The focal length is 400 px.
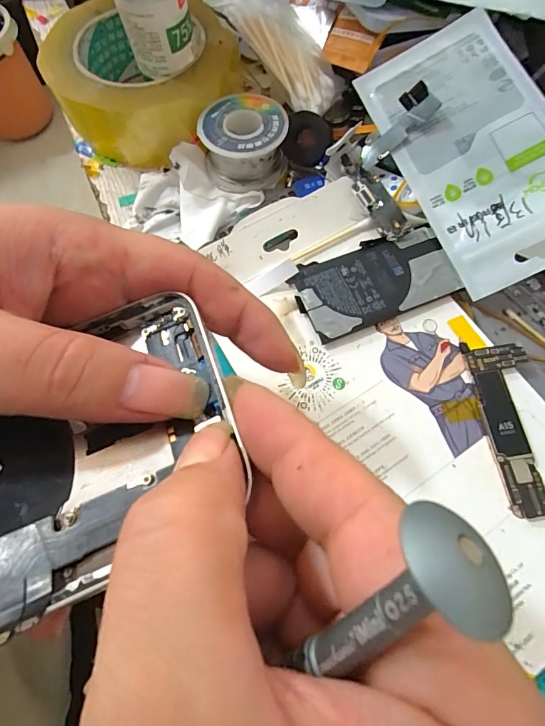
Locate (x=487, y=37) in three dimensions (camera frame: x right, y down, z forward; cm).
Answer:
(12.2, -18.6, 19.8)

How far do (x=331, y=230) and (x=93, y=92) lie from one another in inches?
6.42

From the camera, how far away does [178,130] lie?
0.754 feet

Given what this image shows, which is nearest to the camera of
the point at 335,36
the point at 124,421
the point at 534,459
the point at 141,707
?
the point at 141,707

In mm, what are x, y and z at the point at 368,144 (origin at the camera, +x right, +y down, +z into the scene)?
(57, -132, 220)

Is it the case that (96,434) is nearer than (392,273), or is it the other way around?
(96,434)

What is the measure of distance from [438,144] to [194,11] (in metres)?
0.167

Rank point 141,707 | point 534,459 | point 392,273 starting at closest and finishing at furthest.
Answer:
point 141,707
point 534,459
point 392,273

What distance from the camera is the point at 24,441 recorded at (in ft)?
0.414

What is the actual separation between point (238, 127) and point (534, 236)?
0.174 metres

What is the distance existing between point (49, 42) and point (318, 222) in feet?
0.671

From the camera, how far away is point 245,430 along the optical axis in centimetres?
10.7

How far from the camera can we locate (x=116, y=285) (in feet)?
0.402

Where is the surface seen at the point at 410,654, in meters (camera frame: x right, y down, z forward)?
(0.022, 0.044, 0.070)

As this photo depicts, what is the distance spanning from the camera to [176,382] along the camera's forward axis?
0.367 feet

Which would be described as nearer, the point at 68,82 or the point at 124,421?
the point at 124,421

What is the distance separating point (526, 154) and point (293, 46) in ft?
0.487

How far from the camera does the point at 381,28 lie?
0.698 feet

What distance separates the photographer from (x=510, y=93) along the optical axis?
0.642 ft

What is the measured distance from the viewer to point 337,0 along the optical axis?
224 mm

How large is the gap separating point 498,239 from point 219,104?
0.590 ft

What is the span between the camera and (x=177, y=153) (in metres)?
0.233

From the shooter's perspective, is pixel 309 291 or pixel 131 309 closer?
pixel 131 309
